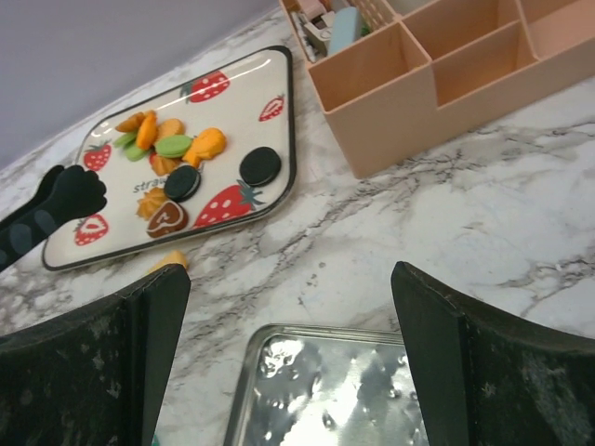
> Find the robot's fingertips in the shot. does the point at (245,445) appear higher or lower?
lower
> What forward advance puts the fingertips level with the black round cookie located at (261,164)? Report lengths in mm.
212 mm
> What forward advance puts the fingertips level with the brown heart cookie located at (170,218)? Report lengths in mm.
182 mm
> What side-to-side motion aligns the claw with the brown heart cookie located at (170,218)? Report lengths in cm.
13.5 cm left
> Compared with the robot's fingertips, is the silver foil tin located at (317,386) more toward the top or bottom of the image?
bottom
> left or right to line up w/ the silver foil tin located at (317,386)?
right
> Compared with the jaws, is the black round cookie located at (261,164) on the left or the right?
left
